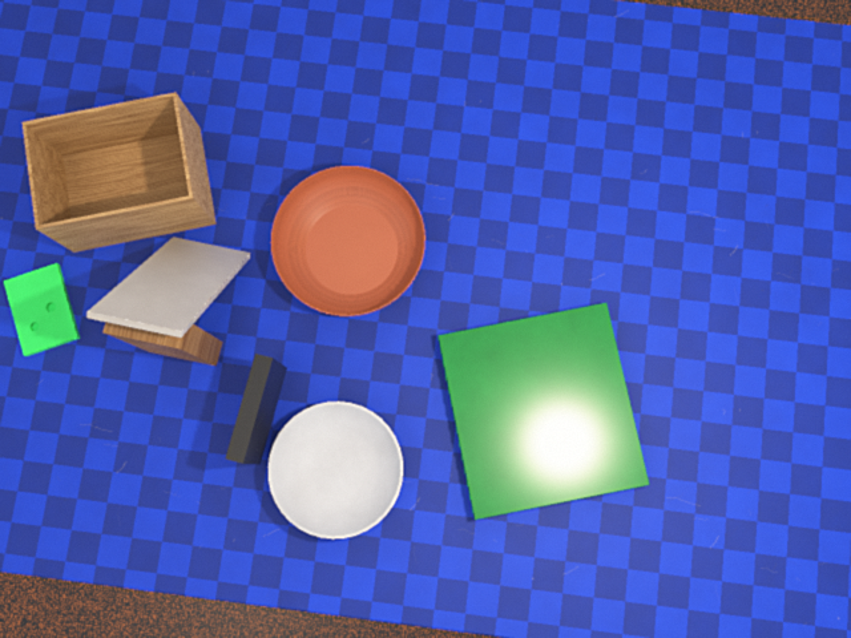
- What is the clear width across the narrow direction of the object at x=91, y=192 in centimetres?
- 12.9 centimetres.
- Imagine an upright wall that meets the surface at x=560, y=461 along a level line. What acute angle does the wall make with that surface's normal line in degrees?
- 0°.
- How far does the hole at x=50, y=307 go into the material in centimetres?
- 0.7 centimetres.
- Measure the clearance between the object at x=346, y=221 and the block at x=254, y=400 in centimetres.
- 7.8 centimetres.
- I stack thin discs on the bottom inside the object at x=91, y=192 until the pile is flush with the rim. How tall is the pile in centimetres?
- 10.8 centimetres.
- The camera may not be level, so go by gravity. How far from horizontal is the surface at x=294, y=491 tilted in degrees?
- 42°.
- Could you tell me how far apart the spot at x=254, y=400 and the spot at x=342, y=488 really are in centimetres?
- 16.8 centimetres.
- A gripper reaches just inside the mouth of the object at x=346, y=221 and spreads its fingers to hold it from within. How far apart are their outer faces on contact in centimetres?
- 19.1 centimetres.
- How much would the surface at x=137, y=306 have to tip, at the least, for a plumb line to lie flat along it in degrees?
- 36°.
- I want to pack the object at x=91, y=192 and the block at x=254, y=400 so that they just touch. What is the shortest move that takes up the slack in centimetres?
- 20.1 centimetres.
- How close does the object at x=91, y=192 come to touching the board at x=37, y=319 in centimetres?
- 2.4 centimetres.
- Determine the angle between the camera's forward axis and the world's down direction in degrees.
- 10°.
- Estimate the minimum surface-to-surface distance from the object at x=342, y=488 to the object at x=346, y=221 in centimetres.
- 10.5 centimetres.
